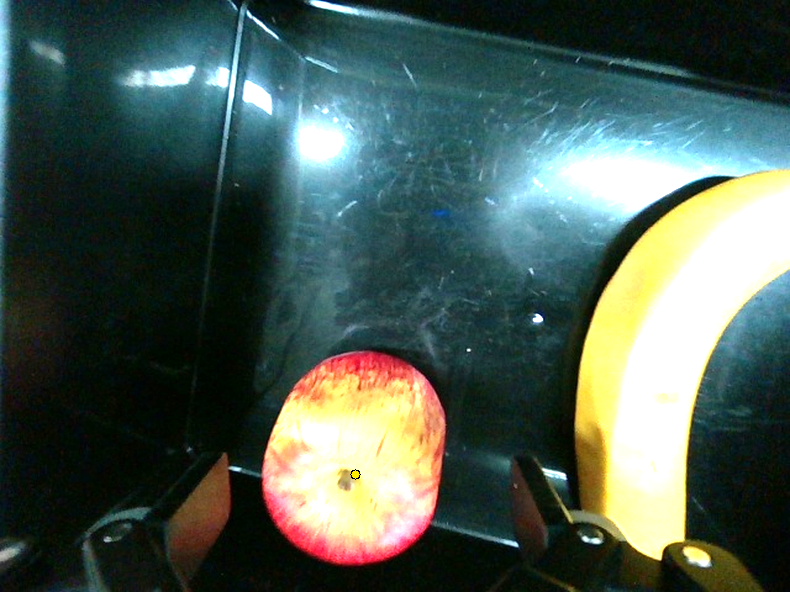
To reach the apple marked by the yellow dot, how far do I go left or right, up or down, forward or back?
For the jaws to reach the apple marked by the yellow dot, they need to travel 0.004 metres left, 0.006 metres up and 0.007 metres back.
